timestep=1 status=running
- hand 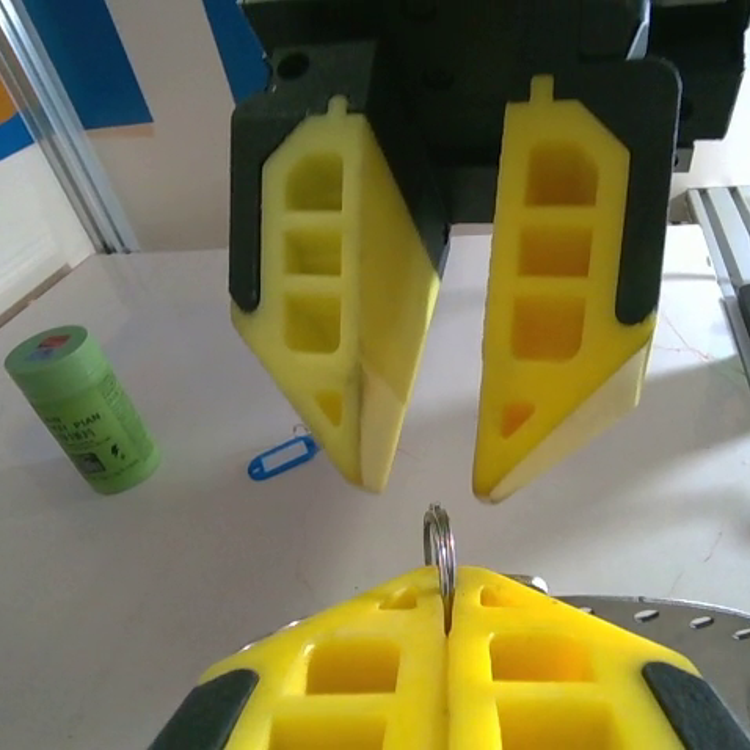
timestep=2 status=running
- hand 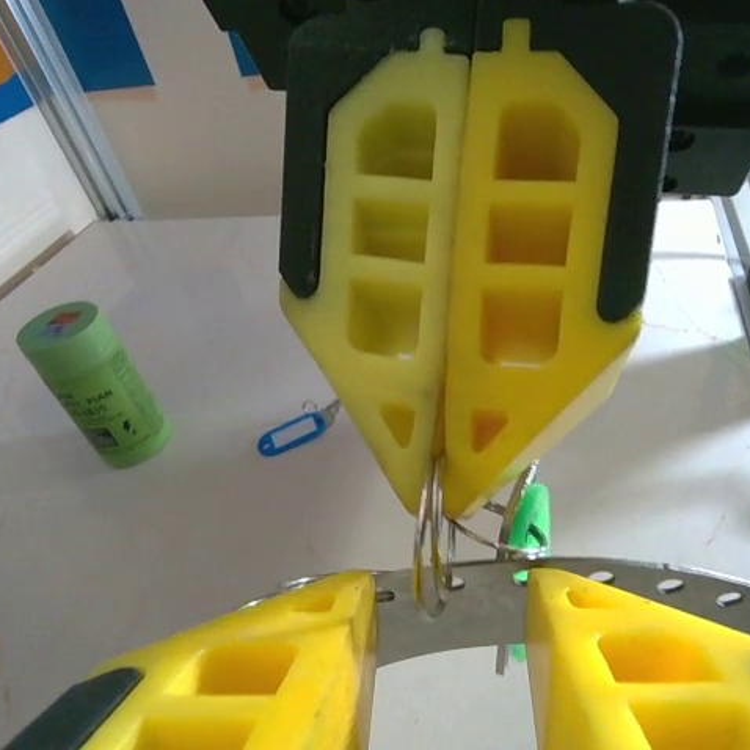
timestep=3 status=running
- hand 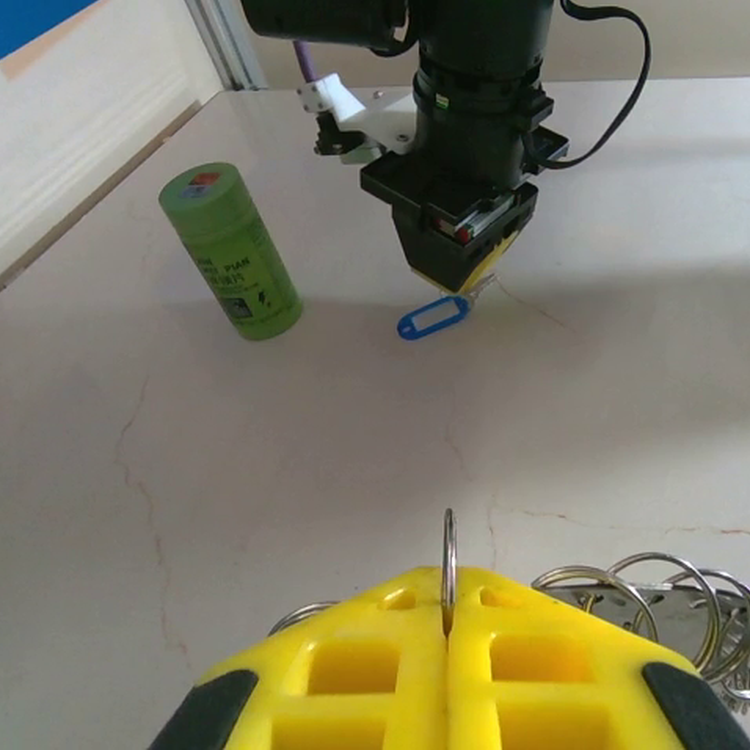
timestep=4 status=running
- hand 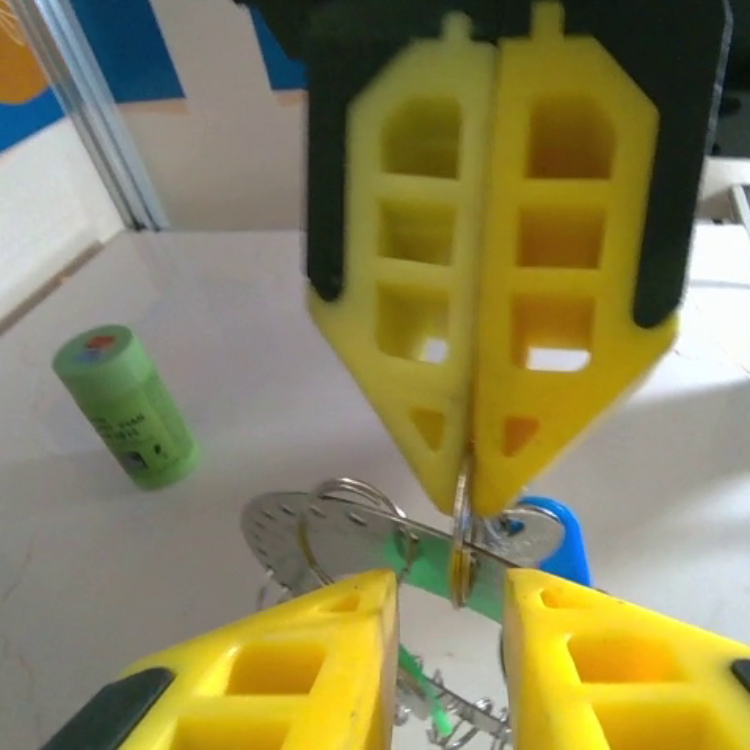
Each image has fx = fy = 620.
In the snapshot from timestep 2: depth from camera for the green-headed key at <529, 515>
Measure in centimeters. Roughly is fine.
11 centimeters
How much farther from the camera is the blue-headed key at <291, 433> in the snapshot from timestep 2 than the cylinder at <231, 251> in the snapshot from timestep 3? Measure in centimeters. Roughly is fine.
6 centimeters
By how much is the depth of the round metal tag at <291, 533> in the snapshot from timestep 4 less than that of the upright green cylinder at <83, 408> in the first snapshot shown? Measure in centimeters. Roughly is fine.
26 centimeters
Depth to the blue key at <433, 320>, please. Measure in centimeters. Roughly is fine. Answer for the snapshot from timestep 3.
39 centimeters
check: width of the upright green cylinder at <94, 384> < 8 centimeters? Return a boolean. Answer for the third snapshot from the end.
True
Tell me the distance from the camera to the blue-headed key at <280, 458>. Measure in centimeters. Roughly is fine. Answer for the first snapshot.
42 centimeters
